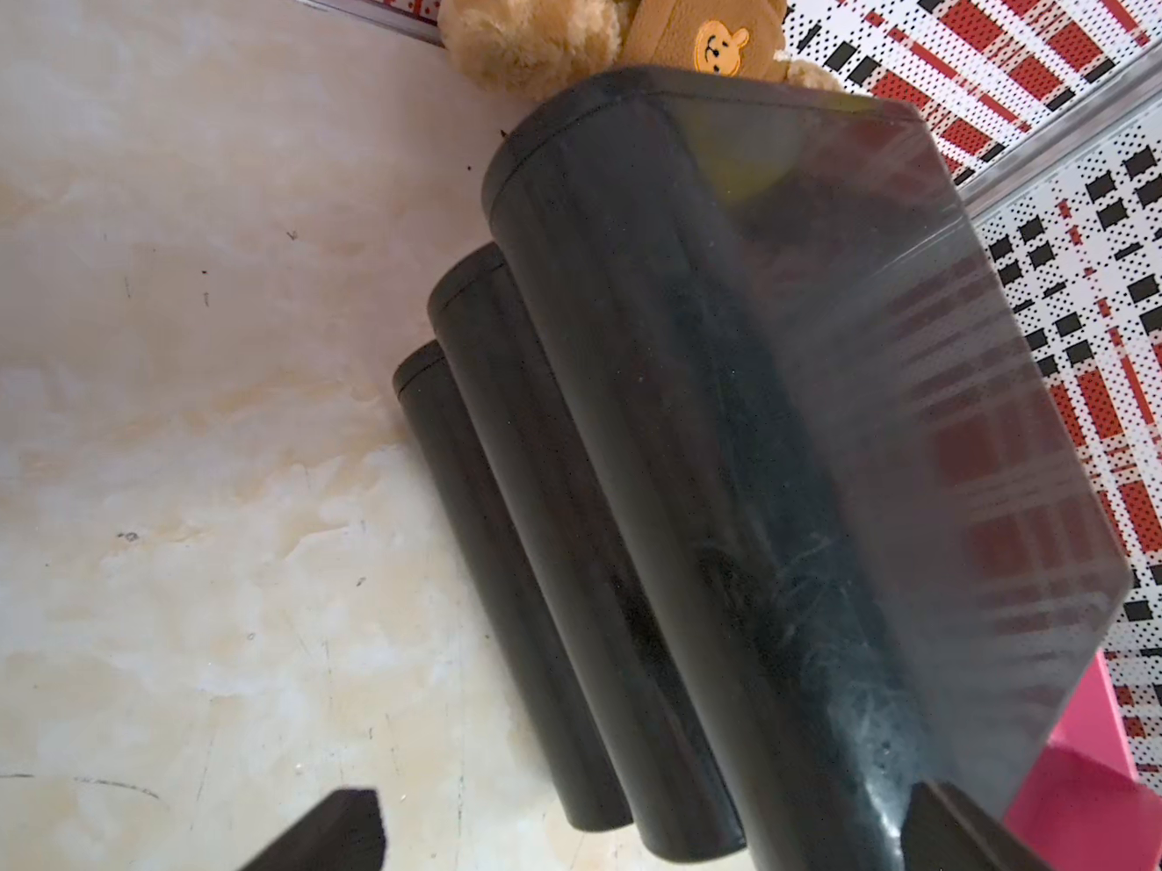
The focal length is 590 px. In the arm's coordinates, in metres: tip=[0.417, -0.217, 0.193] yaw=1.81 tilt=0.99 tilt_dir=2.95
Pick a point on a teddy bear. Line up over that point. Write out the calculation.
Teddy bear: pixel (540, 25)
Where the gripper would land: (391, 774)
Error right in the picture ≈ 0.003 m
Error up in the picture ≈ 0.307 m
Picture right, in the arm's axes = (cos(yaw), sin(yaw)) = (cos(1.81), sin(1.81)) = (-0.237, 0.972)
Picture up, in the arm's axes = (-sin(yaw), cos(yaw)) = (-0.972, -0.237)
Move = error right × picture right + error up × picture up = 0.003 × (-0.237, 0.972) + 0.307 × (-0.972, -0.237) = (-0.299, -0.070) m
New position = tip + move = (0.417, -0.217) + (-0.299, -0.070) = (0.118, -0.287) m
Length of the move = √((-0.299)² + (-0.070)²) = 0.307 m
Already lined up (within 0.02 m)? 0.307 ≥ 0.02, so no
